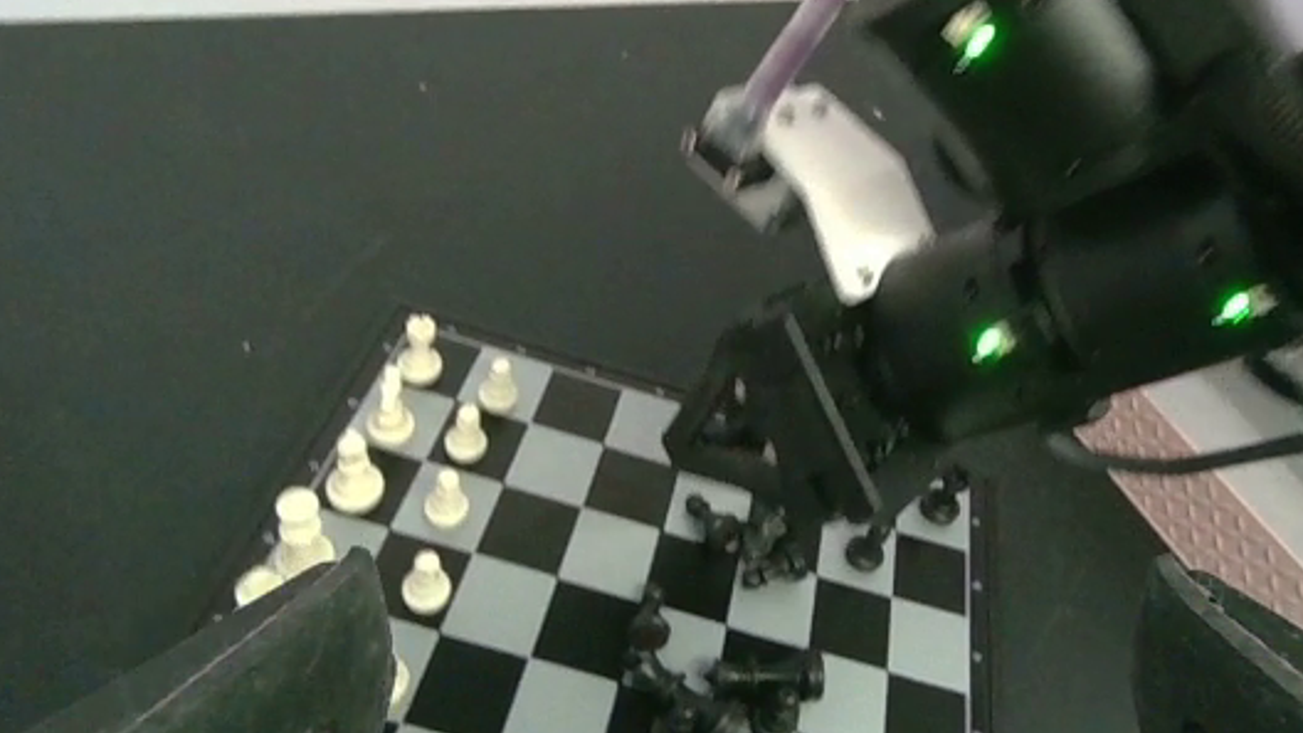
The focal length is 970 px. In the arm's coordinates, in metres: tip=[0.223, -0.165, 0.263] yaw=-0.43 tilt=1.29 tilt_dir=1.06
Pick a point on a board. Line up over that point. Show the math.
Board: at (576, 519)
Where the gripper would land: below the image
Gap right in the image ≈ -0.009 m
Gap up in the image ≈ 0.165 m
Image right, in the arm's axes = (cos(yaw), sin(yaw)) = (cos(-0.43), sin(-0.43)) = (0.909, -0.417)
Image up, in the arm's axes = (-sin(yaw), cos(yaw)) = (0.417, 0.909)
Move = gap right × image right + gap up × image up = -0.009 × (0.909, -0.417) + 0.165 × (0.417, 0.909) = (0.061, 0.154) m
New position = tip + move = (0.223, -0.165) + (0.061, 0.154) = (0.284, -0.011) m
Length of the move = √(0.061² + 0.154²) = 0.166 m
Lined up already (within 0.02 m)? 0.166 ≥ 0.02, so no
